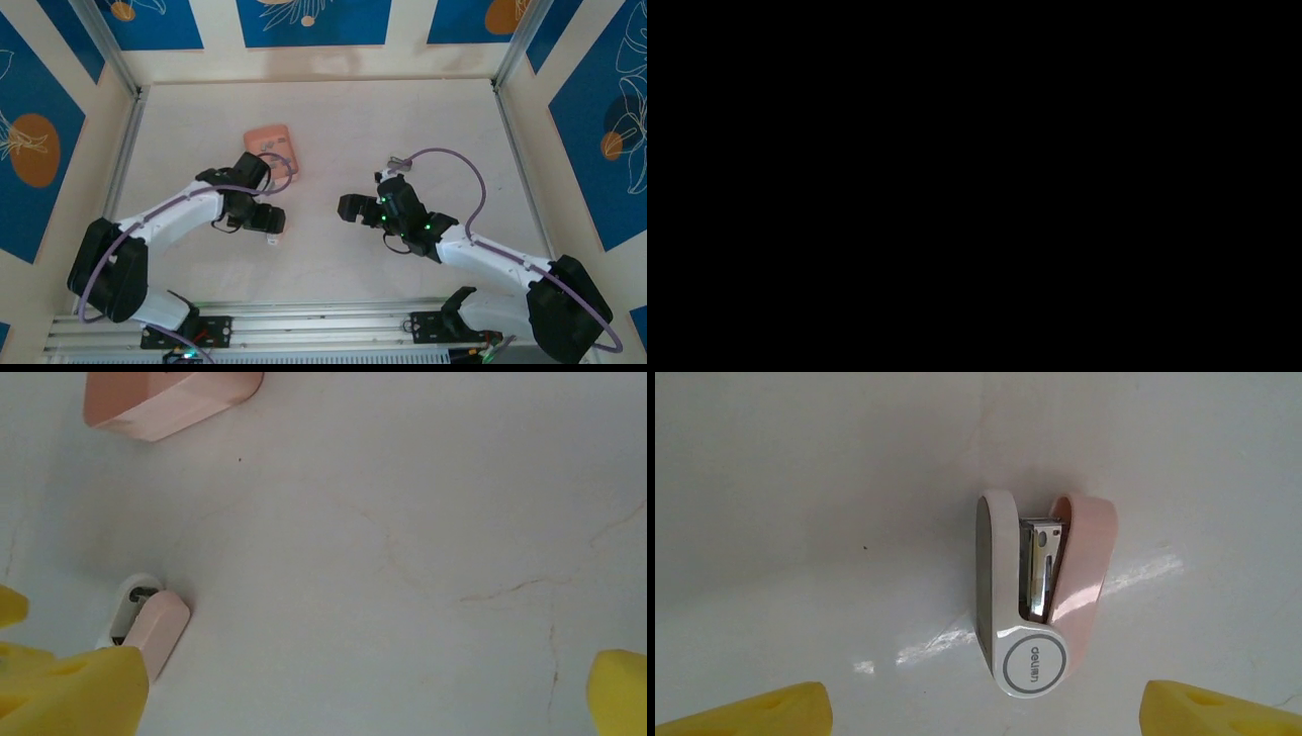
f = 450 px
How far away is the tray at pixel (169,408) from the hand's fingertips? Report lengths in cm. Roughly is fine. Answer: 24 cm
